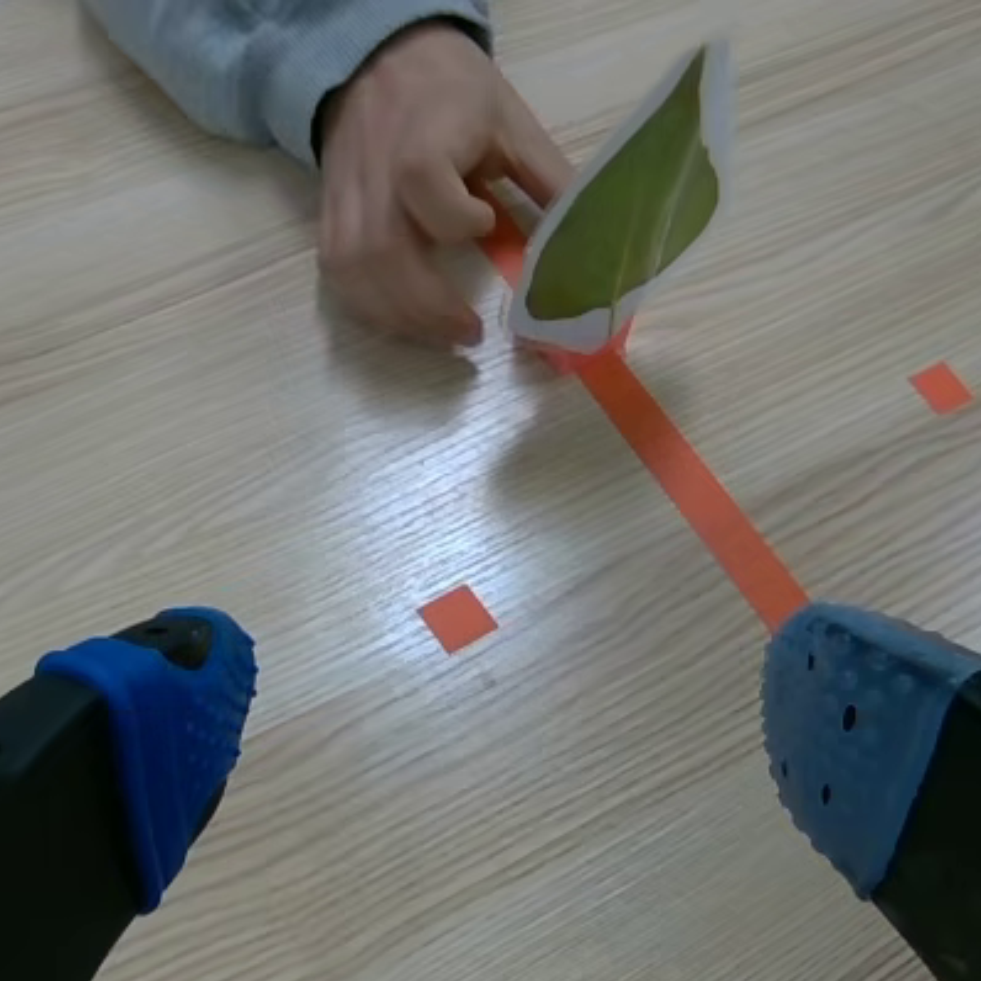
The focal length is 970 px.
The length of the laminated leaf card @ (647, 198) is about 3.9 in.
